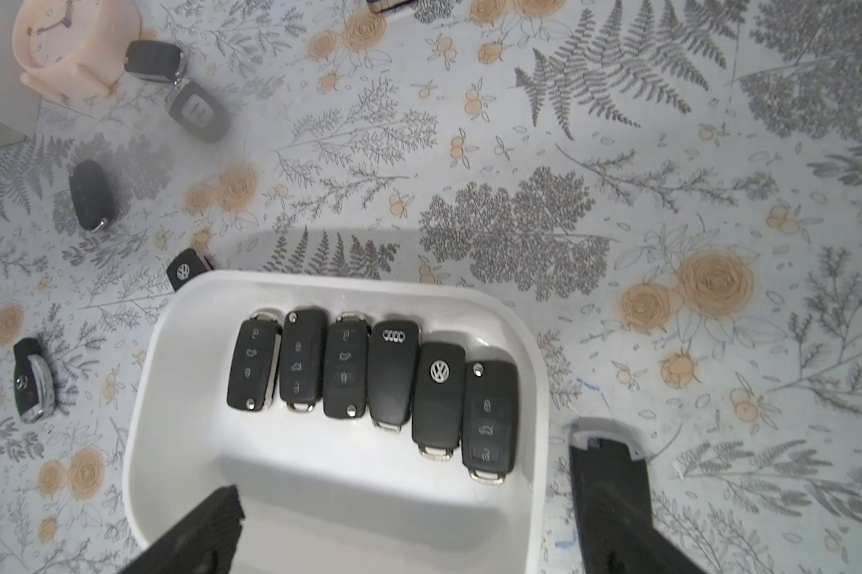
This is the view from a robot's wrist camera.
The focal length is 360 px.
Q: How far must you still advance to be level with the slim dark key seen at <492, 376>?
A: 11.8 centimetres.
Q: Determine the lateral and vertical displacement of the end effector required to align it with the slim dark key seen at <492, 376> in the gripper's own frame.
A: 4.9 centimetres right and 4.9 centimetres down.
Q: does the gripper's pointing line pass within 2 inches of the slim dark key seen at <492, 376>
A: Nope.
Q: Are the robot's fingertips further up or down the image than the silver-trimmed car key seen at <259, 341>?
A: Down.
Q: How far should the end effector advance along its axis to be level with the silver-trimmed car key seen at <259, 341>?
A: 16.6 centimetres.
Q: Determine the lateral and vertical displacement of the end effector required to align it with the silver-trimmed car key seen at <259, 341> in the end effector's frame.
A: 11.6 centimetres left and 5.5 centimetres down.
